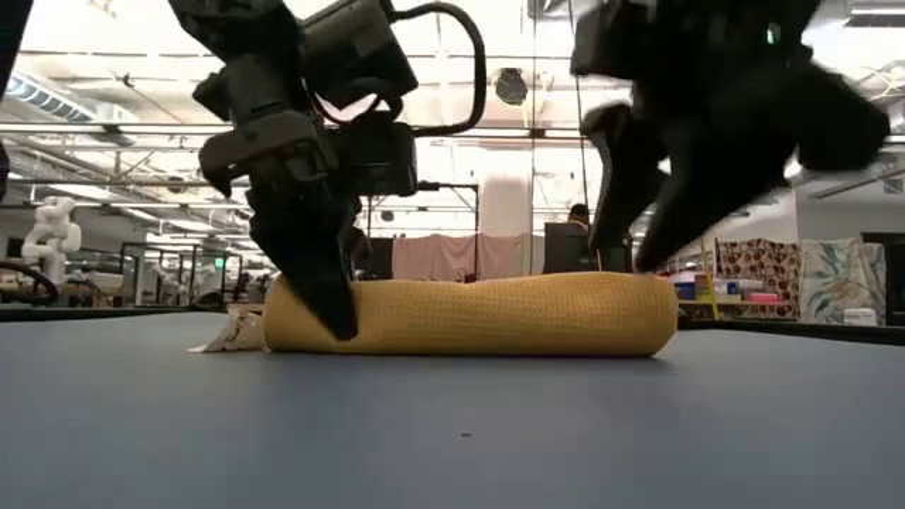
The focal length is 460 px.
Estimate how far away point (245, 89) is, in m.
0.302
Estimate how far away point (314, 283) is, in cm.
26.7
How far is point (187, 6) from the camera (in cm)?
30.8
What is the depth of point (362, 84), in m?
0.313
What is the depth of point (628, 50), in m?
0.232
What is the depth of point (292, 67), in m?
0.327
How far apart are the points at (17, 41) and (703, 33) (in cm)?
53.2
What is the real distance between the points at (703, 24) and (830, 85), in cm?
8.2
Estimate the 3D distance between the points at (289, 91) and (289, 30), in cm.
4.6
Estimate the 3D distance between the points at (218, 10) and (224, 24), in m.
0.010
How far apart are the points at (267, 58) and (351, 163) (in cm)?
10.3
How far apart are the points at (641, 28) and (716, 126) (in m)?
0.057
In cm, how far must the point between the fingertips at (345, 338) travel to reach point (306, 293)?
3.6
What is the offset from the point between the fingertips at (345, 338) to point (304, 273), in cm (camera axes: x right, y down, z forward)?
-2.3, -3.9, -0.6
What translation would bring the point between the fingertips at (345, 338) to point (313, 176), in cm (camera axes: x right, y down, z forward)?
-1.6, -9.5, -1.0
